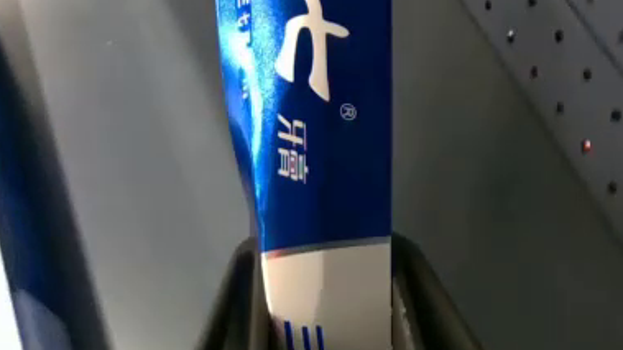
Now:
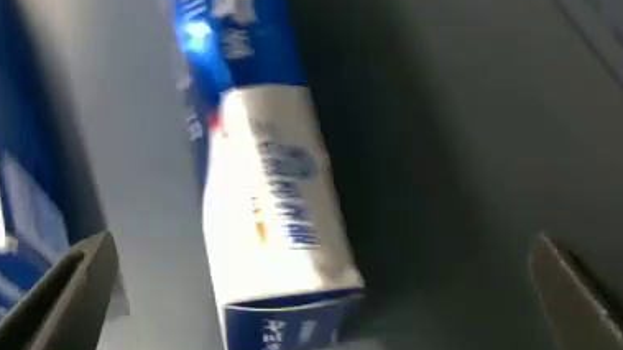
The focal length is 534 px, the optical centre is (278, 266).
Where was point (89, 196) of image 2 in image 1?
[88, 305]
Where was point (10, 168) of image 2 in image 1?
[26, 309]
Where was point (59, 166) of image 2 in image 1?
[57, 273]
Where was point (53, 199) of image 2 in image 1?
[53, 313]
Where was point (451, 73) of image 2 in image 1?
[430, 186]
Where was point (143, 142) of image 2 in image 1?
[141, 248]
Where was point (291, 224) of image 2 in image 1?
out of view
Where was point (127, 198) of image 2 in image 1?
[125, 308]
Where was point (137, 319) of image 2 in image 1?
out of view
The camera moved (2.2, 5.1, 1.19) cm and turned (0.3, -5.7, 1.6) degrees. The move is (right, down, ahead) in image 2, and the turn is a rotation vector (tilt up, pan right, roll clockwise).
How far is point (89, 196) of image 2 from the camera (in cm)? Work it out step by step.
In image 1: (88, 305)
Lens distortion: small
Without the rotation = (88, 305) rotated by (-0.3, 5.7, -1.6) degrees = (147, 311)
Parallax in y = 311 - 196 = 115 px
Pixels from centre = 311 - 266 = 45 px
Depth = (focal length * move down - pixels from centre * move ahead) / parallax = (534 * 5.1 - 45 * 1.19) / 115 = (2723.4 - 53.55) / 115 = 2669.85 / 115 = 23.2 cm
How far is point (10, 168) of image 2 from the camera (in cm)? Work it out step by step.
In image 1: (26, 309)
Lens distortion: small
Without the rotation = (26, 309) rotated by (-0.3, 5.7, -1.6) degrees = (89, 316)
Parallax in y = 316 - 168 = 148 px
Pixels from centre = 316 - 266 = 50 px
Depth = (focal length * move down - pixels from centre * move ahead) / parallax = (534 * 5.1 - 50 * 1.19) / 148 = (2723.4 - 59.5) / 148 = 2663.9 / 148 = 18.0 cm
